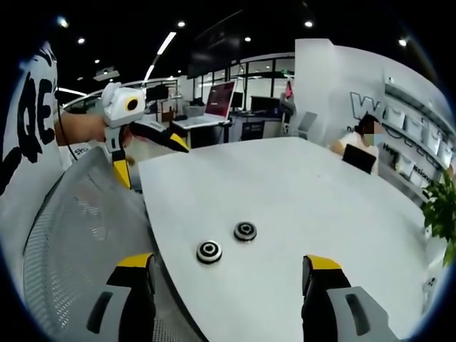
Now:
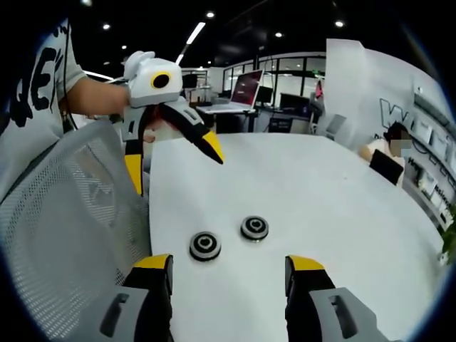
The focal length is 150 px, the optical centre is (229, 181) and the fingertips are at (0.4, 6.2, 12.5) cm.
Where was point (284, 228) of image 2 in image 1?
[270, 228]
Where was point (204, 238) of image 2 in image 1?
[207, 245]
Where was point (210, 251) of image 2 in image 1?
[214, 255]
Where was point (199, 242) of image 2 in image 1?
[204, 249]
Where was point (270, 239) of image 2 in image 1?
[259, 239]
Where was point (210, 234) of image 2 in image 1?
[212, 242]
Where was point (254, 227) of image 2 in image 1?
[244, 231]
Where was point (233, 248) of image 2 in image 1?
[231, 250]
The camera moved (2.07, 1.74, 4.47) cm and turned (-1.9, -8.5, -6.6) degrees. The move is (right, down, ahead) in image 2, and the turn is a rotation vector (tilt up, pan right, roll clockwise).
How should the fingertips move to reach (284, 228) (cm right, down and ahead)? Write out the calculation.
In image 1: (270, 228)
Lens distortion: small
Without the rotation = (270, 228) rotated by (1.9, 8.5, 6.6) degrees = (289, 231)
Shift in x = 289 - 284 = 5 px, too small to triangulate
Estimated depth ≈ 24.1 cm
Right of the camera ≈ 9.6 cm
Down from the camera ≈ 8.1 cm
From the fingertips = (right, down, depth) - fingertips = (9.6, 8.1, 24.1) - (0.4, 6.2, 12.5) = (9.2, 1.9, 11.6) cm
Is that point where the fingertips would close? no
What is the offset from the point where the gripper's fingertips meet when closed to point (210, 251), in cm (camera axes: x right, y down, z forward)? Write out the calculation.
In image 1: (214, 255)
Lens distortion: small
Without the rotation = (214, 255) rotated by (1.9, 8.5, 6.6) degrees = (228, 247)
Shift in x = 228 - 210 = 18 px
Pixels from centre = 228 - 229 = -1 px
Depth = (focal length × move right - pixels from centre × move ahead) / shift = (150 × 2.07 - (-1) × 4.47) / 18 = (310.5 - (-4.47)) / 18 = 314.97 / 18 = 17.5 cm
Right of the camera ≈ -2.4 cm
Down from the camera ≈ 8.9 cm
From the fingertips = (right, down, depth) - fingertips = (-2.4, 8.9, 17.5) - (0.4, 6.2, 12.5) = (-2.8, 2.7, 5.0) cm
Is that point where the fingertips would close? no
